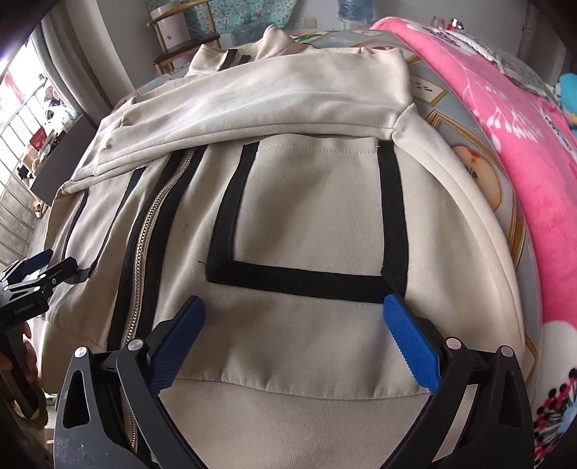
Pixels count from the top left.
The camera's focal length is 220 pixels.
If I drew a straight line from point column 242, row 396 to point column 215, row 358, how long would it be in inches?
Taking depth into account, point column 242, row 396 and point column 215, row 358 are 1.0 inches apart.
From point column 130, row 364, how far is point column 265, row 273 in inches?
The direct distance between point column 130, row 364 and point column 265, row 273 works out to 3.5 inches.
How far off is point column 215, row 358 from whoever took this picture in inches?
The camera's distance to point column 215, row 358 comes out to 4.2 inches.
